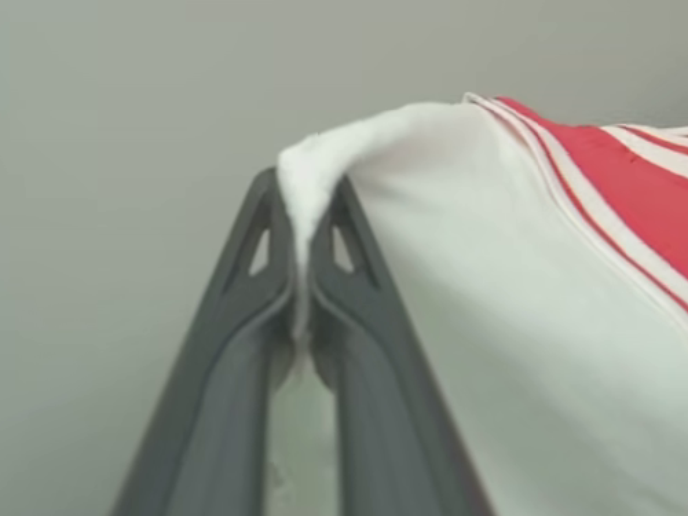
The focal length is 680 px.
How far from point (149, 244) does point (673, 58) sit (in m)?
0.547

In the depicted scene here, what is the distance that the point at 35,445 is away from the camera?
61.6 centimetres

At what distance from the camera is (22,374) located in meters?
0.570

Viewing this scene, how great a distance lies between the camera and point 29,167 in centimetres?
47.6

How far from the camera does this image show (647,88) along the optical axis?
69.5cm

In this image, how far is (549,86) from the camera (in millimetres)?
639

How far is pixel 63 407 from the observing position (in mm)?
606

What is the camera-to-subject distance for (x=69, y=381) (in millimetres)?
594

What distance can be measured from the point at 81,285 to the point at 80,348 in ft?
0.212

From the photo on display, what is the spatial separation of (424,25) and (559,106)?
18.0 centimetres

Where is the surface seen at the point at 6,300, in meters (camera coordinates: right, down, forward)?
(-0.271, 0.036, 0.527)

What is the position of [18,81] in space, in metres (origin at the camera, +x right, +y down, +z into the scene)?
(-0.229, -0.122, 0.440)

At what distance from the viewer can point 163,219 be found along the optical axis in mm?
545

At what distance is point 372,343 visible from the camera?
7.6cm

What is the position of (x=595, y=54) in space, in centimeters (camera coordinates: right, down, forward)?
(23.9, -19.5, 64.3)
